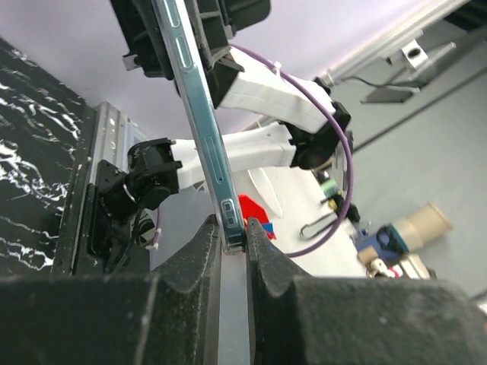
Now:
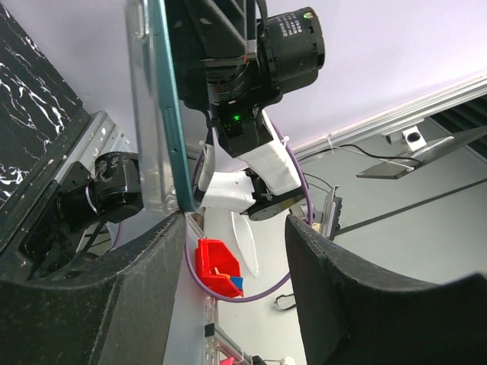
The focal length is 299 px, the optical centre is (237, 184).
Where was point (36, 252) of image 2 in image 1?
[101, 251]
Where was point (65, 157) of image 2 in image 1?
[89, 158]
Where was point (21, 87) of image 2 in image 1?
[31, 104]
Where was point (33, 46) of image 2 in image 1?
[24, 57]
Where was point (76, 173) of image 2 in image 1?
[105, 171]
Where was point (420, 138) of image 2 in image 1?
[420, 51]
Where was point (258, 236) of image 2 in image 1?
[271, 176]
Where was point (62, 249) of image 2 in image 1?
[119, 243]
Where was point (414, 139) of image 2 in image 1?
[414, 54]
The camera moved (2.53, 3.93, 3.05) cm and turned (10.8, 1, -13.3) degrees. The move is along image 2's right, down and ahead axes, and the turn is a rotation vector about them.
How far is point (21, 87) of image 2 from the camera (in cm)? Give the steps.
Match in image 1: (31, 104)
Lens distortion: small
With the camera's turn undone = (31, 104) rotated by (-10.8, -1, 13.3) degrees = (50, 117)
Parallax in y = 117 - 87 = 30 px
Pixels from centre = 117 - 184 = -67 px
Depth = (focal length * move down - pixels from centre * move ahead) / parallax = (299 * 3.93 - (-67) * 3.05) / 30 = (1175.07 - (-204.35)) / 30 = 1379.42 / 30 = 46.0 cm
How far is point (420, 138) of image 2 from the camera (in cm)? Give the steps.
Match in image 1: (420, 51)
Lens distortion: small
With the camera's turn undone = (420, 51) rotated by (-10.8, -1, 13.3) degrees = (422, 156)
Parallax in y = 156 - 138 = 18 px
Pixels from centre = 156 - 184 = -28 px
Depth = (focal length * move down - pixels from centre * move ahead) / parallax = (299 * 3.93 - (-28) * 3.05) / 18 = (1175.07 - (-85.4)) / 18 = 1260.47 / 18 = 70.0 cm
